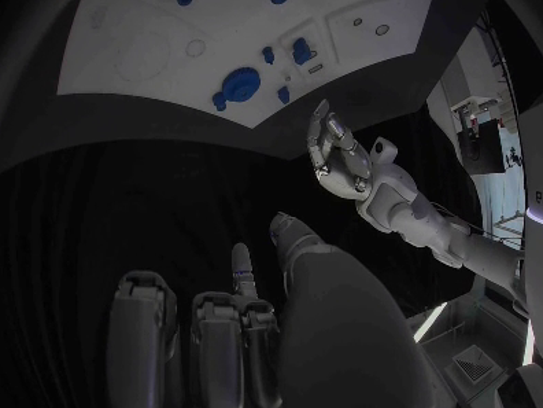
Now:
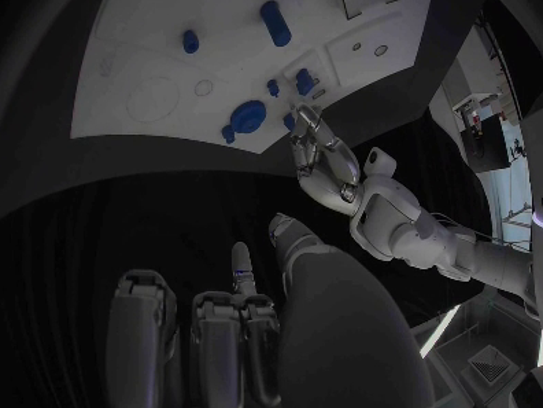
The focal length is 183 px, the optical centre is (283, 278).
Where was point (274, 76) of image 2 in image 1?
[271, 43]
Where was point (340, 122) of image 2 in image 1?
[339, 105]
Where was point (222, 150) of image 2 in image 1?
[212, 119]
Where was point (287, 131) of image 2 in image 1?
[282, 105]
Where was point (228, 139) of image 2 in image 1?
[218, 107]
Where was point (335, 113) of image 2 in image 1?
[333, 93]
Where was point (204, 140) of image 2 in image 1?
[194, 106]
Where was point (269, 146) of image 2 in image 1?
[262, 120]
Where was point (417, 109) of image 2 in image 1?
[415, 101]
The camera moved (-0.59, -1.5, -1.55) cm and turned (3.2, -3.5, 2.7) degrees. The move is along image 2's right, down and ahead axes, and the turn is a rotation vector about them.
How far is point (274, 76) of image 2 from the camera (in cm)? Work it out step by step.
In image 1: (271, 43)
Lens distortion: too large to triangulate
Depth ≈ 19.9 cm
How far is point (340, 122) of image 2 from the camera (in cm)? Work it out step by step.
In image 1: (339, 105)
Lens distortion: too large to triangulate
Depth ≈ 42.2 cm
